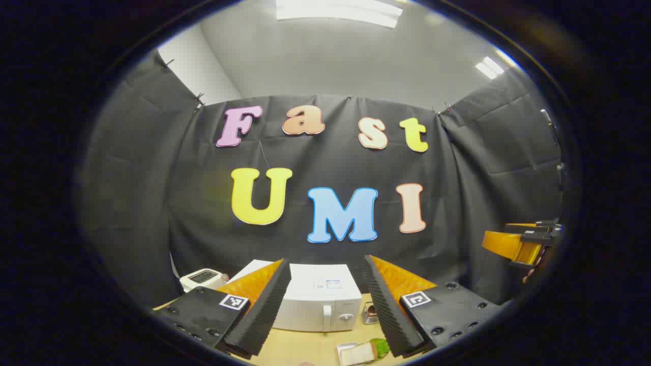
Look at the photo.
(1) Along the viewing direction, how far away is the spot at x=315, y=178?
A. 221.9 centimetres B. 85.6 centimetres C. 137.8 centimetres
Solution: B
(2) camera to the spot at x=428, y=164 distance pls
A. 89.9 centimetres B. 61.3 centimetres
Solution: A
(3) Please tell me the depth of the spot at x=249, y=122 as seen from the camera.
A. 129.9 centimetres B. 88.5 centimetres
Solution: B
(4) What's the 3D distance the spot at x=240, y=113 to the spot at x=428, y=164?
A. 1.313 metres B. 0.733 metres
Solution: A
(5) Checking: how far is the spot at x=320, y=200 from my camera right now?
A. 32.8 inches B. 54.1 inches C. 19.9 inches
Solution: A
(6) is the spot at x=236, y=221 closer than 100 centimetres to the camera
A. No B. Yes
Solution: B
